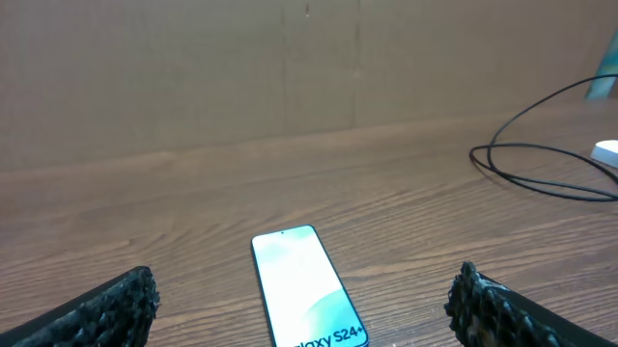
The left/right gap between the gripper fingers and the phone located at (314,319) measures 0.2 inches right.
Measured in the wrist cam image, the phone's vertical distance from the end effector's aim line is 6.2 inches down.
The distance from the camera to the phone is 10.5 inches.
